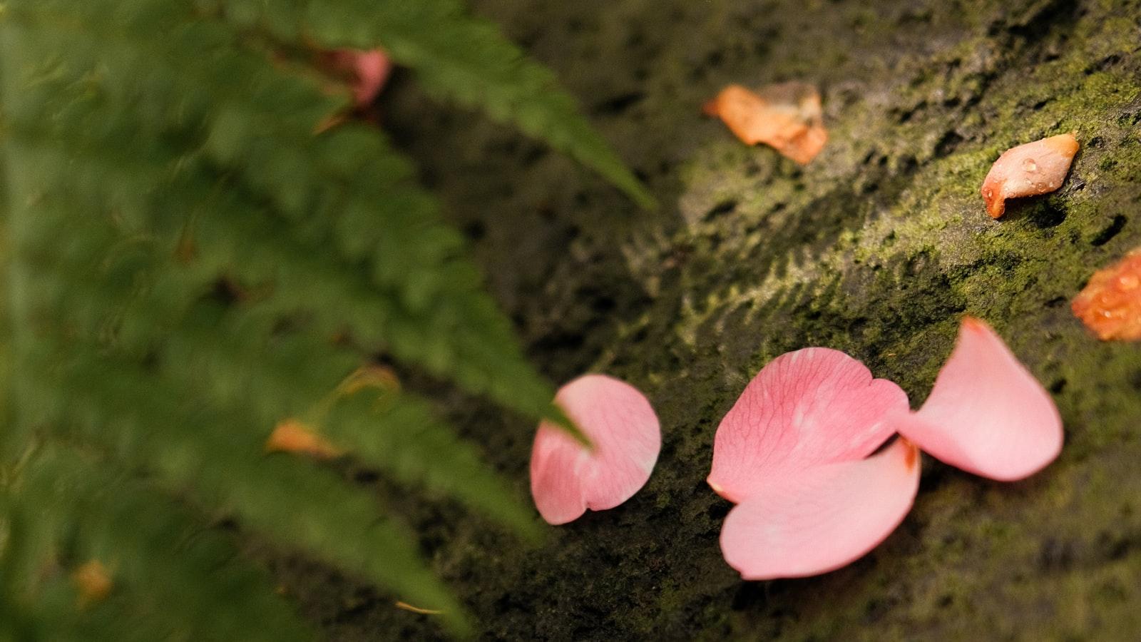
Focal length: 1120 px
Operator: What's the grasp width for the orange leaf with water droplet at pixel 1028,172? (in cm)
Robot: The breadth of the orange leaf with water droplet at pixel 1028,172 is about 0.8 centimetres.
Operator: Work out how long the orange leaf with water droplet at pixel 1028,172 is. (in cm)
Robot: The length of the orange leaf with water droplet at pixel 1028,172 is about 1.6 centimetres.
Operator: What's the actual width across the brown dried leaf fragment at pixel 775,118? (in cm)
Robot: The brown dried leaf fragment at pixel 775,118 measures 1.2 centimetres across.
